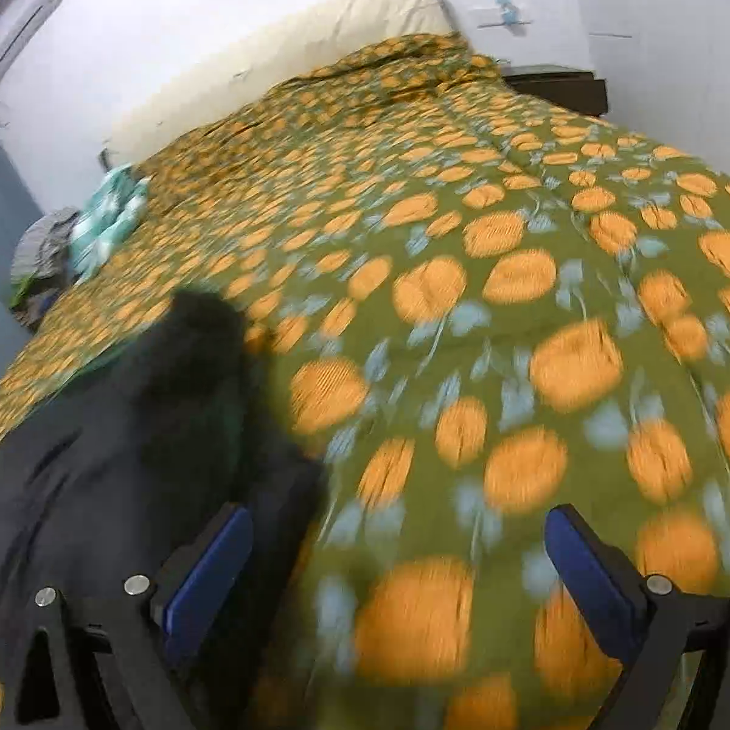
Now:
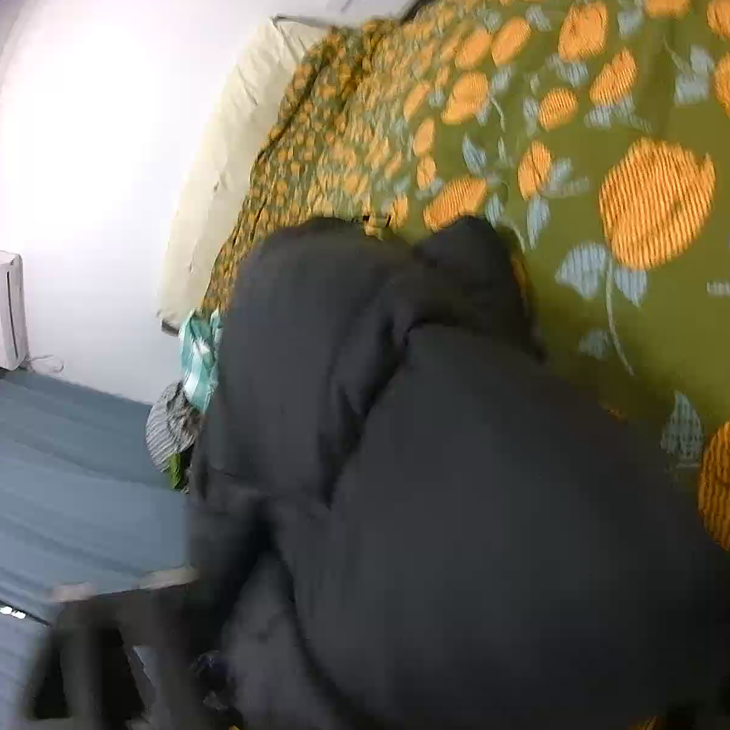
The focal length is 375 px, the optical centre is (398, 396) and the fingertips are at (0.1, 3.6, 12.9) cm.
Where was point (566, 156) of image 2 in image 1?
[409, 497]
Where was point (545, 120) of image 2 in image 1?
[443, 427]
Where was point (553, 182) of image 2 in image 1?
[380, 508]
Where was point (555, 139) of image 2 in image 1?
[425, 466]
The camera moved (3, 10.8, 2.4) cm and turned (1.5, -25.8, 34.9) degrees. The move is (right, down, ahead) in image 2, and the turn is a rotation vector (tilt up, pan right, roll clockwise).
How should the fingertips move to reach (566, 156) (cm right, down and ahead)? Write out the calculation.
Same point in image 1: (409, 497)
Lens distortion: too large to triangulate
Depth: about 11.1 cm
Right of the camera: about 6.4 cm
Down from the camera: about -9.2 cm
From the fingertips = (right, down, depth) - fingertips = (6.4, -9.2, 11.1) - (0.1, 3.6, 12.9) = (6.3, -12.8, -1.8) cm
Between the fingers? no
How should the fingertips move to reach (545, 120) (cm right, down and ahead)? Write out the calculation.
Same point in image 1: (443, 427)
Lens distortion: too large to triangulate
Depth: about 12.2 cm
Right of the camera: about 6.5 cm
Down from the camera: about -12.2 cm
From the fingertips = (right, down, depth) - fingertips = (6.5, -12.2, 12.2) - (0.1, 3.6, 12.9) = (6.4, -15.8, -0.7) cm
Between the fingers? no
